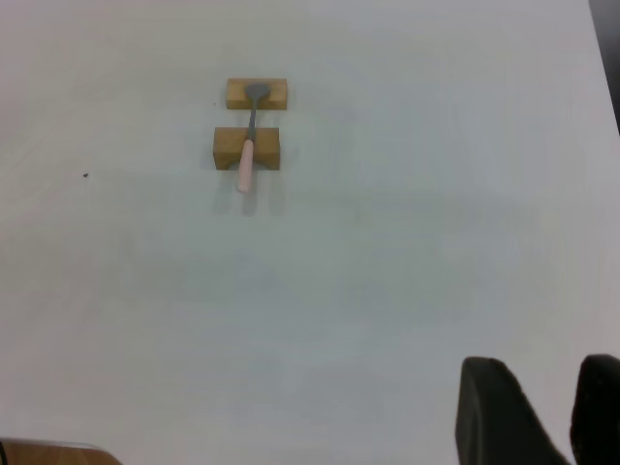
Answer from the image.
distance from camera to the pink spoon at (247, 146)?
Options: 112.5 centimetres | 55.5 centimetres
Answer:
55.5 centimetres
distance from camera to the spot at pixel (387, 224)?
Options: 17.5 centimetres | 9.8 centimetres | 55.9 centimetres | 31.3 centimetres
Answer:
55.9 centimetres
distance from camera to the spot at pixel (263, 384)?
Options: 141.1 centimetres | 82.5 centimetres | 48.2 centimetres | 241.3 centimetres
Answer:
48.2 centimetres
distance from camera to the spot at pixel (364, 37)?
Options: 43.8 centimetres | 68.1 centimetres
Answer:
68.1 centimetres
